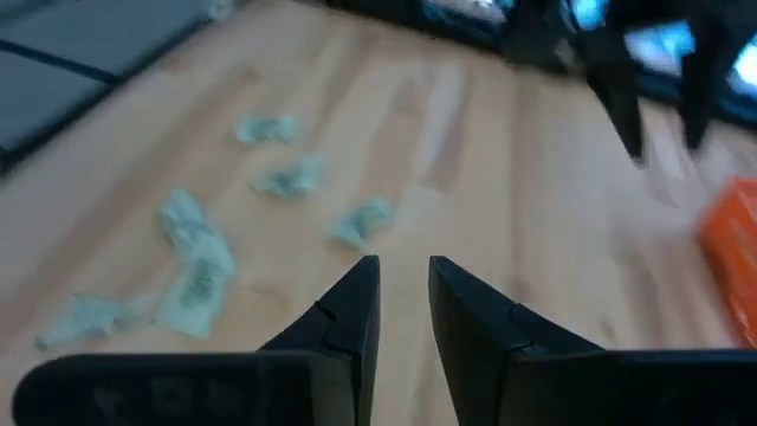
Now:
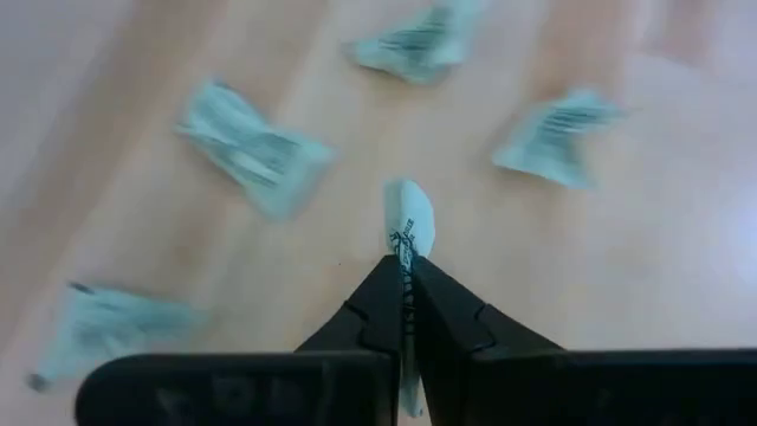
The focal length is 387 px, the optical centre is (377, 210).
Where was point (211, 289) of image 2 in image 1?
[153, 298]
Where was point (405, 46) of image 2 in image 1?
[280, 180]
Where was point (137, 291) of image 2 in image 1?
[109, 299]
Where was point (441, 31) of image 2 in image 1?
[299, 173]
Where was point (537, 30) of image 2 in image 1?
[358, 173]
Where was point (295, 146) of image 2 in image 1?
[212, 226]
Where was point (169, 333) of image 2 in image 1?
[124, 319]
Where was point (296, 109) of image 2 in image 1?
[216, 210]
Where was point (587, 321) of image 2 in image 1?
hidden
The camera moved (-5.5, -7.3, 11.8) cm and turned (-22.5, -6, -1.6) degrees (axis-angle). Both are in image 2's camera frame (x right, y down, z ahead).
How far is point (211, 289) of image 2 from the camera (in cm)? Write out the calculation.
Same point in image 1: (153, 298)
Lens distortion: small
With the camera's turn undone = (153, 298) rotated by (22.5, 6, 1.6) degrees = (206, 138)
Disparity in y = 138 - 289 = -151 px
Pixels from centre = 138 - 210 = -72 px
Depth = (focal length * move down - pixels from centre * move ahead) / disparity = (387 * (-7.3) - (-72) * 11.8) / (-151) = (-2825.1 - (-849.6)) / (-151) = -1975.5 / (-151) = 13.1 cm
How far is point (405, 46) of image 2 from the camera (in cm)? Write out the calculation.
Same point in image 1: (280, 180)
Lens distortion: small
With the camera's turn undone = (280, 180) rotated by (22.5, 6, 1.6) degrees = (317, 13)
Disparity in x = 317 - 405 = -88 px
Pixels from centre = 317 - 377 = -60 px
Depth = (focal length * move right - pixels from centre * move ahead) / disparity = (387 * (-5.5) - (-60) * 11.8) / (-88) = (-2128.5 - (-708)) / (-88) = -1420.5 / (-88) = 16.1 cm
